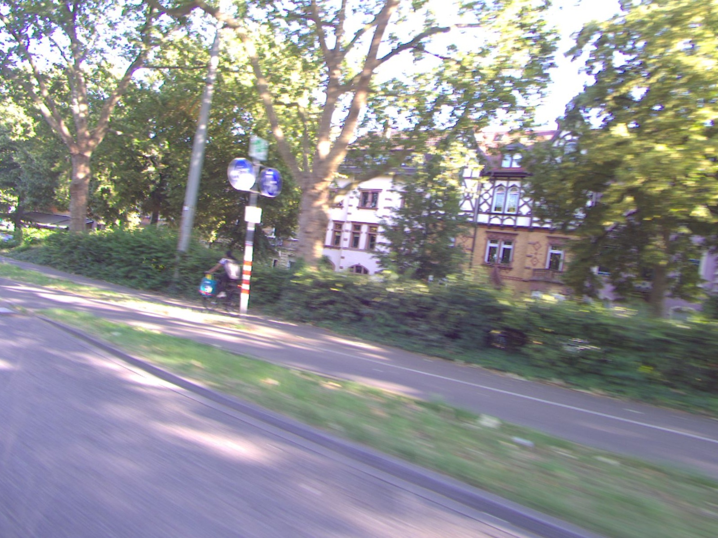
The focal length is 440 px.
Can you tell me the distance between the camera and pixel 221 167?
1043 inches

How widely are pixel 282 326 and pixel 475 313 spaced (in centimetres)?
441

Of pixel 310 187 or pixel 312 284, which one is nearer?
pixel 312 284

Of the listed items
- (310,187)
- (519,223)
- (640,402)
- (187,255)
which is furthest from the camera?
(519,223)

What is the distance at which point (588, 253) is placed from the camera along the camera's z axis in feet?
66.4

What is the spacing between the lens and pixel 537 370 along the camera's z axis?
7.98m

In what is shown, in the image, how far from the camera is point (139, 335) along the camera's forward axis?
736 centimetres

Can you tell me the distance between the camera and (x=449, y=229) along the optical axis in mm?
24464

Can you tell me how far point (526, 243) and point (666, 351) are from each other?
2680cm

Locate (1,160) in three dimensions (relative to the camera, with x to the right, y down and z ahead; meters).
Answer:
(-34.33, -10.01, 44.18)

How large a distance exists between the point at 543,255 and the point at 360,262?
606 inches

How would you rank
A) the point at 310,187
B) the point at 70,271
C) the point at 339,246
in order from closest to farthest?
the point at 310,187
the point at 70,271
the point at 339,246

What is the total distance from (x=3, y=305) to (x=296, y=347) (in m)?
6.18

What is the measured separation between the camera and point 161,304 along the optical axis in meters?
11.2

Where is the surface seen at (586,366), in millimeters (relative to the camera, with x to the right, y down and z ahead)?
(4052, 1674, 7678)

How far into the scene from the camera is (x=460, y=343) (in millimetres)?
8750

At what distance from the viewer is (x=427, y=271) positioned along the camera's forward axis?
21397 mm

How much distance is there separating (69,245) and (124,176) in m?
12.0

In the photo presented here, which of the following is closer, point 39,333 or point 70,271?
point 39,333

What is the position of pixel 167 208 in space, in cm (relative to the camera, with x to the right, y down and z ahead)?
(-1388, -422, 3288)

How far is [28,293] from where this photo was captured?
36.4 feet

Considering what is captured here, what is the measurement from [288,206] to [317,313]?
20171 millimetres

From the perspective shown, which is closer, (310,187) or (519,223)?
(310,187)
